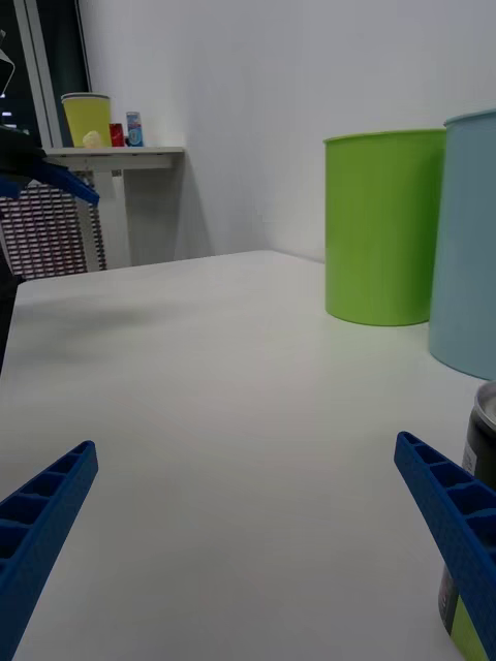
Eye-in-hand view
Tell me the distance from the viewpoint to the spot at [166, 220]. about 183.4 centimeters
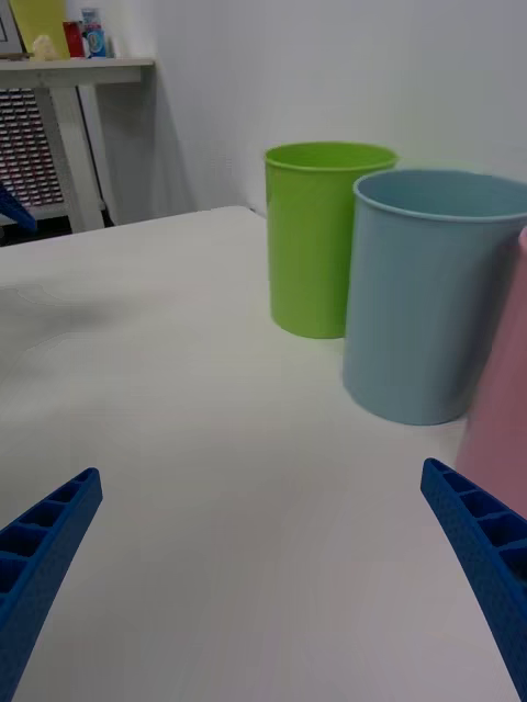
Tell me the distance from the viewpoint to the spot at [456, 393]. about 42.9 centimeters
